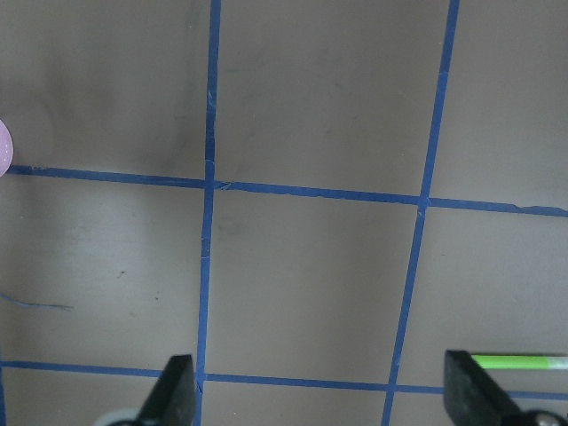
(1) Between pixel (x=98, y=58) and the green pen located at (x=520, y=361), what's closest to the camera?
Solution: Pixel (x=98, y=58)
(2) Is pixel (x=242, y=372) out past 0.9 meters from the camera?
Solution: No
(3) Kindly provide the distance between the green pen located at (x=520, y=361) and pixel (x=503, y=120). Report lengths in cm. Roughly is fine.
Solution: Approximately 30 centimeters
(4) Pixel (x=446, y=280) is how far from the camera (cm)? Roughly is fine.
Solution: Approximately 48 centimeters
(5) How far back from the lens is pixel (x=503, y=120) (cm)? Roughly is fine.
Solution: Approximately 44 centimeters
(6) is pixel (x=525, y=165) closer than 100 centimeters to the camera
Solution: Yes
